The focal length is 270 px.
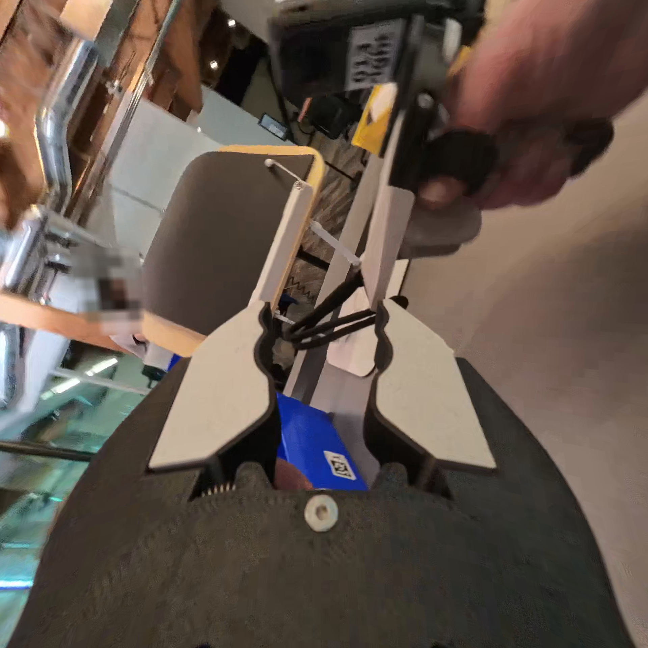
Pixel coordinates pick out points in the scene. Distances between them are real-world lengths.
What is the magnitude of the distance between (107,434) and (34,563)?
1.881 metres

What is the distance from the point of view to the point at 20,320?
213.0 centimetres

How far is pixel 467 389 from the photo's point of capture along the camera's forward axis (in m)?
0.078

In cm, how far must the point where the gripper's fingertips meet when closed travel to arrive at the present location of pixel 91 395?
590.1

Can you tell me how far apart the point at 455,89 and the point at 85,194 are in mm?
4841

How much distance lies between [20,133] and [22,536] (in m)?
5.460

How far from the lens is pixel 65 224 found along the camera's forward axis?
2.665 metres

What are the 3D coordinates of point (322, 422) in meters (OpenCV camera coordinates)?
(-0.002, 0.146, 0.403)

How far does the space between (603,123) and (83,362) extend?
19.061 ft

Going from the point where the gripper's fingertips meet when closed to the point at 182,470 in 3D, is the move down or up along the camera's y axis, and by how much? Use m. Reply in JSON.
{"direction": "down", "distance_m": 0.043}

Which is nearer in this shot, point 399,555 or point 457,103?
point 399,555

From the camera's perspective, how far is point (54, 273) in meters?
3.208

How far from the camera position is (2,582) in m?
3.799

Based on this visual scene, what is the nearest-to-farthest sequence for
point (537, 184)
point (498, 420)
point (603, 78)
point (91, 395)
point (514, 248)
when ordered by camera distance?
point (498, 420)
point (603, 78)
point (537, 184)
point (514, 248)
point (91, 395)

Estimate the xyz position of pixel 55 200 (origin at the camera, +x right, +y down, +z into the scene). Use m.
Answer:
(-2.746, -1.263, 2.784)

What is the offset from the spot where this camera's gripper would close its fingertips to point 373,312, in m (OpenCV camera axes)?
(0.029, 0.004, 0.015)

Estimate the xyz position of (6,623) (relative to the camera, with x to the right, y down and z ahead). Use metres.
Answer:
(-4.136, 3.899, 3.539)

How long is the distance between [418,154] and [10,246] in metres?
3.440

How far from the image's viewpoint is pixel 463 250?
300 millimetres

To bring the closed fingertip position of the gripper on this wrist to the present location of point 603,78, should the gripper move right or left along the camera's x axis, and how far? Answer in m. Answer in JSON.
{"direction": "right", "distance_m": 0.129}

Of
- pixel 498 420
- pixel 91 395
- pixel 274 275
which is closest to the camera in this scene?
pixel 498 420

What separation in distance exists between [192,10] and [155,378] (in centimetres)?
585.1

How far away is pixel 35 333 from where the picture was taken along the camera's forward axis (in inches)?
123.21

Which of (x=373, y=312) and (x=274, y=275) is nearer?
(x=373, y=312)

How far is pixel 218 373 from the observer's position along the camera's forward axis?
0.084m

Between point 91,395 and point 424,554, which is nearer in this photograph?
point 424,554

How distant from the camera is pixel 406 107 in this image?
0.125 metres
